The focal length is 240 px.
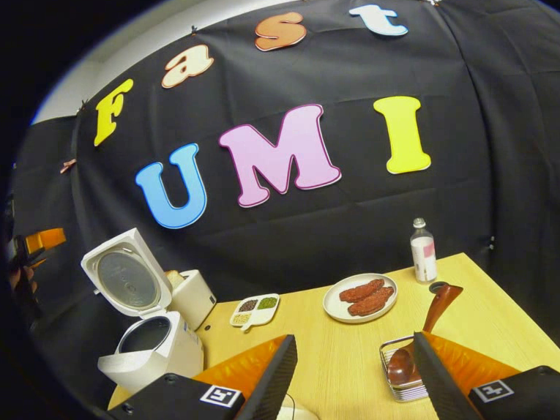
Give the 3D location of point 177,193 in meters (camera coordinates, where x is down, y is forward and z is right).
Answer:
(-0.080, 0.840, -0.404)

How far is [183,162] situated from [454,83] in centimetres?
105.5

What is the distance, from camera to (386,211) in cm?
71.9

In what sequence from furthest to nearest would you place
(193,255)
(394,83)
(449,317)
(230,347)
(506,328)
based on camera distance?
1. (193,255)
2. (394,83)
3. (230,347)
4. (449,317)
5. (506,328)

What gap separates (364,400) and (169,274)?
27.51 inches

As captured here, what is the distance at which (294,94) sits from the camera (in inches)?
27.39

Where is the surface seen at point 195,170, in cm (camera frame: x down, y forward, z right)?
(-16.7, 80.9, -32.0)

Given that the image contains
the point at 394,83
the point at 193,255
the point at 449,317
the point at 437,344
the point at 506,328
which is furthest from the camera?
the point at 193,255

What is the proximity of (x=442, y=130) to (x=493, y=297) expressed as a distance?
639 mm

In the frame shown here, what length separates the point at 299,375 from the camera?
36.1cm

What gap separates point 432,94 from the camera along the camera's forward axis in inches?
23.59

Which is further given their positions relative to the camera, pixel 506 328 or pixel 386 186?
pixel 386 186

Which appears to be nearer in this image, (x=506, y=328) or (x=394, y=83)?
(x=506, y=328)

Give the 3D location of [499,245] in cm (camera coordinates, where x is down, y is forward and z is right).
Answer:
(13.9, 60.1, 84.7)

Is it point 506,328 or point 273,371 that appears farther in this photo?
point 506,328

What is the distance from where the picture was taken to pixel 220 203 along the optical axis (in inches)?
32.19

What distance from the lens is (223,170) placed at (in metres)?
0.792

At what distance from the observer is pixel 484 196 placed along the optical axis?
0.630m

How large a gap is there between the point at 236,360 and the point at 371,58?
0.928 meters

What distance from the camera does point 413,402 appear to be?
0.192 m

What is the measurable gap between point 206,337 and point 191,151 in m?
0.702

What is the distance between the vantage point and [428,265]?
47.3 centimetres

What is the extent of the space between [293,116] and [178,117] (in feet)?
1.493
